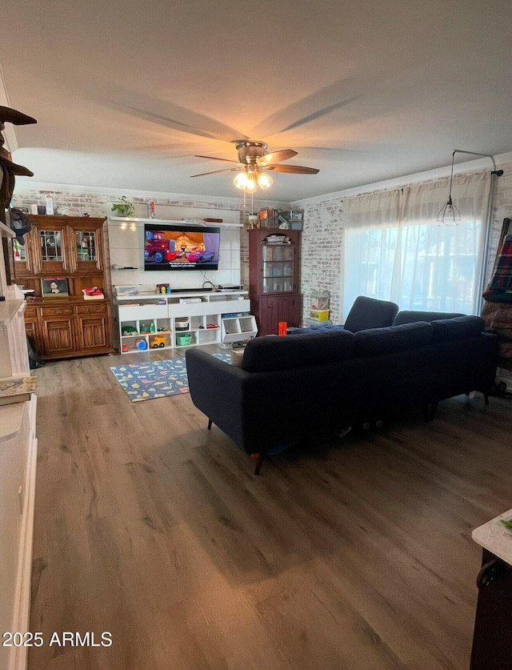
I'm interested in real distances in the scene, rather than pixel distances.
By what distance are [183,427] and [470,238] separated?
3717 millimetres

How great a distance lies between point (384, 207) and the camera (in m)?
5.15

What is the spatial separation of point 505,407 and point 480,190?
232cm

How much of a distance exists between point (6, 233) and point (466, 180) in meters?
4.47

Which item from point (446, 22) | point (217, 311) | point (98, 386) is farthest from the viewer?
point (217, 311)

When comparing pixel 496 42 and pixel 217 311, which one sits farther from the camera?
pixel 217 311

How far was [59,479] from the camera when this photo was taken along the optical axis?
8.18ft

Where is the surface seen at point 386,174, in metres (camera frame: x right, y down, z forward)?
(1.67, -2.04, 4.77)

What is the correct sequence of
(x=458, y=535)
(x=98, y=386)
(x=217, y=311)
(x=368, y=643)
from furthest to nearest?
(x=217, y=311) → (x=98, y=386) → (x=458, y=535) → (x=368, y=643)

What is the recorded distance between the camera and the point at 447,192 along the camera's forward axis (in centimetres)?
439

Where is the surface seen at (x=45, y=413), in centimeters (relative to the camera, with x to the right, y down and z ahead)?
(-201, 75, 356)

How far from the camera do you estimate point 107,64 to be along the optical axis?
80.3 inches

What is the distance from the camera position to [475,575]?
173cm

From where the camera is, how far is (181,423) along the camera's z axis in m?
3.35

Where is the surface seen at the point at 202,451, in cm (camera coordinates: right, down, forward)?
(-41, 89, 286)

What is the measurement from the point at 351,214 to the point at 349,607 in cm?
517

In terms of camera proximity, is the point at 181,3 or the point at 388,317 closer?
the point at 181,3

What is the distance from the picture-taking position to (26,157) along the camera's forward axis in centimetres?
390

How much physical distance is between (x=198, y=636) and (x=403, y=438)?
219 cm

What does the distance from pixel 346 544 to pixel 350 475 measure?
0.64m

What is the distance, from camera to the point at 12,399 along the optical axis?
4.36 feet

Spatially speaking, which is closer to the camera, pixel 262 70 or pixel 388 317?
pixel 262 70

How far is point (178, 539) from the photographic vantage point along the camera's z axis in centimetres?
197
